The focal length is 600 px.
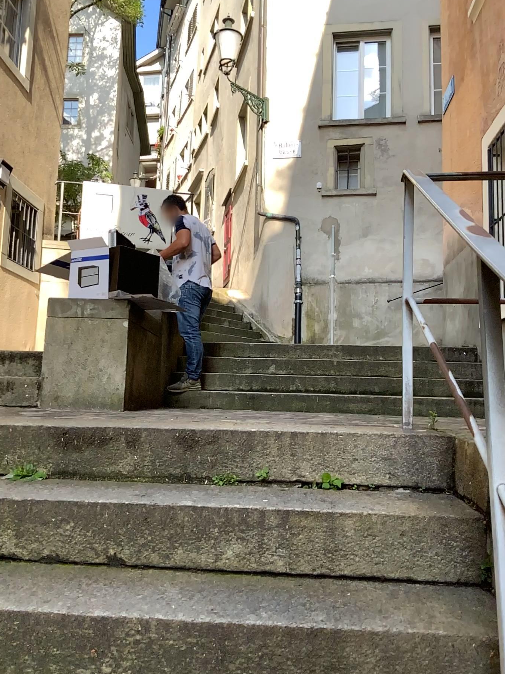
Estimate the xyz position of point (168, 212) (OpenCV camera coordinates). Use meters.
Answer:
(-0.67, -1.00, 4.77)

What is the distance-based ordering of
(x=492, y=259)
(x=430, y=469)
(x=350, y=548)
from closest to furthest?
1. (x=492, y=259)
2. (x=350, y=548)
3. (x=430, y=469)

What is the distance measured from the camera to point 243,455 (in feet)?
6.26

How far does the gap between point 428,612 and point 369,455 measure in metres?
0.62

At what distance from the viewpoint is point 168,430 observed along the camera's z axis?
1977mm

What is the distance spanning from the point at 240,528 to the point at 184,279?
345 centimetres

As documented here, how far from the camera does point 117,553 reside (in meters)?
1.59

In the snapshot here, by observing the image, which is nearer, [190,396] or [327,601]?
[327,601]

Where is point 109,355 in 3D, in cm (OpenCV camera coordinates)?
(-85, 11, 354)

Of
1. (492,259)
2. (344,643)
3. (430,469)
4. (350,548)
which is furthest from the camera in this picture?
(430,469)

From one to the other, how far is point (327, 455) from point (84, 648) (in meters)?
0.90

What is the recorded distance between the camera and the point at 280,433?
194cm

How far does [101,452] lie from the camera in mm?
1944

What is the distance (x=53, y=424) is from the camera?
1.97 meters

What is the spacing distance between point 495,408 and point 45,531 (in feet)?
3.96

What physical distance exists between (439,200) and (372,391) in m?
3.39

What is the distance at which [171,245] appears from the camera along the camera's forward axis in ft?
15.9

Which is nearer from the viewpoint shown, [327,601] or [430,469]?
[327,601]

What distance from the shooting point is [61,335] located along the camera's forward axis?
3558 mm

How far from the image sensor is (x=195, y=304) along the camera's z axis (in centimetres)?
488

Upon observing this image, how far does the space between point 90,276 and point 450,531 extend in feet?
9.11

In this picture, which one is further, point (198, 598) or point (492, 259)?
point (198, 598)

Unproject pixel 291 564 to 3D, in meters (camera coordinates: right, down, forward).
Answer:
(0.10, 0.58, 1.54)
